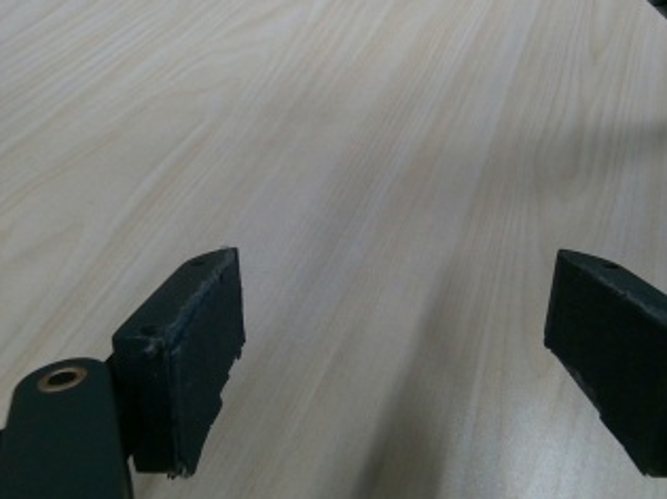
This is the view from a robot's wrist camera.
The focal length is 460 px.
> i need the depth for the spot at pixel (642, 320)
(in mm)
Around 71 mm
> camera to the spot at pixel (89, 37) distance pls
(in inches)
Around 9.6 in
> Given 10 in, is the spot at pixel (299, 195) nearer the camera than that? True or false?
True
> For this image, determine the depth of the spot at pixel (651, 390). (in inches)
Around 2.7 in
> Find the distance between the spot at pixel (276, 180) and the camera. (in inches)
Around 7.5 in
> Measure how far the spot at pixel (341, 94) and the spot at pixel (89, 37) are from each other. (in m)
Around 0.137 m
